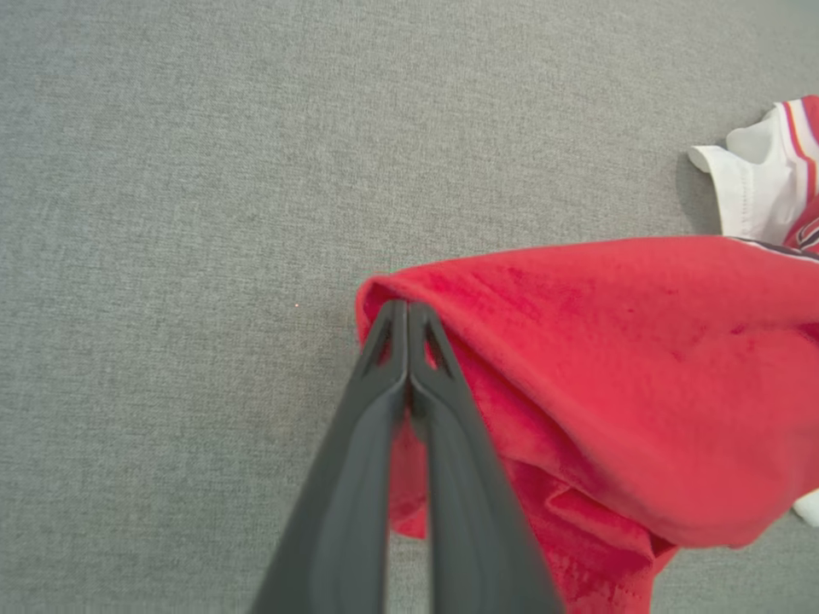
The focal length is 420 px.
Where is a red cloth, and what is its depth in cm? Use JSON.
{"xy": [683, 390], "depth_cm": 13.1}
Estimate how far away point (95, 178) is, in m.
0.161
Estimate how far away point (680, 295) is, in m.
0.125
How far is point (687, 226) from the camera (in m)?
0.212
